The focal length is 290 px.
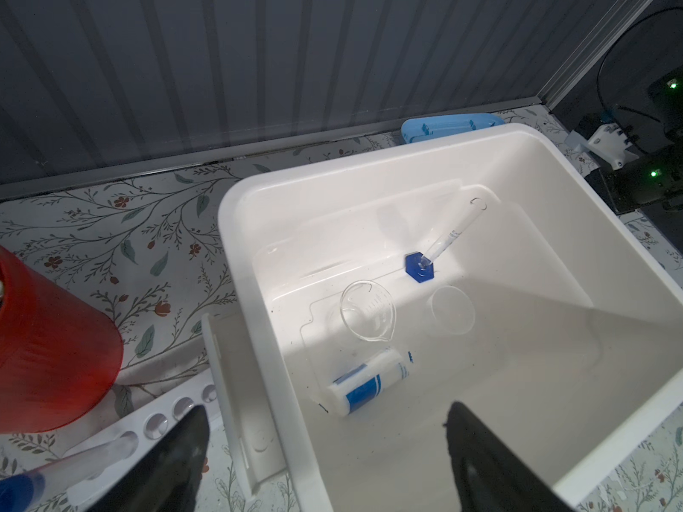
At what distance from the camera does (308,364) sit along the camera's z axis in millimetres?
315

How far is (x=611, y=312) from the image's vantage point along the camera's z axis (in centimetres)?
27.9

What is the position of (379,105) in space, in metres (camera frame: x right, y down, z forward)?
(0.067, -0.254, 0.523)

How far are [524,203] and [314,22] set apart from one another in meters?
0.321

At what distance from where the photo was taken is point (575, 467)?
0.548ft

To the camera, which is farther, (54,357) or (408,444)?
(408,444)

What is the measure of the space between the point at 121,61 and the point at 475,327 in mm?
507

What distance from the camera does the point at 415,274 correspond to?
39.2 cm

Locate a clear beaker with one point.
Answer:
(367, 317)

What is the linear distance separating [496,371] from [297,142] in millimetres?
416

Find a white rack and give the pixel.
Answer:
(164, 421)

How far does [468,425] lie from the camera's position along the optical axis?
0.084 meters

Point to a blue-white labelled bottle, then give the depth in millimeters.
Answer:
[369,385], 289 millimeters

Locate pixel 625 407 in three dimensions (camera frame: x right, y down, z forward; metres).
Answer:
(0.188, 0.094, 0.201)

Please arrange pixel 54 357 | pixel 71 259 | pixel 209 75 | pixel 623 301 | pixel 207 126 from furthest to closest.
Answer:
pixel 207 126 > pixel 209 75 > pixel 71 259 > pixel 623 301 > pixel 54 357

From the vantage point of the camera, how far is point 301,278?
345 millimetres

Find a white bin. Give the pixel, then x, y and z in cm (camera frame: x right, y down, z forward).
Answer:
(360, 163), at (1.4, -6.7, 22.5)

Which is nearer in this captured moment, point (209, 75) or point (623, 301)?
point (623, 301)

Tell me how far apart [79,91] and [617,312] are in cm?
58.4

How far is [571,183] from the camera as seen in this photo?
281mm

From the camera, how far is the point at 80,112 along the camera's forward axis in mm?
318
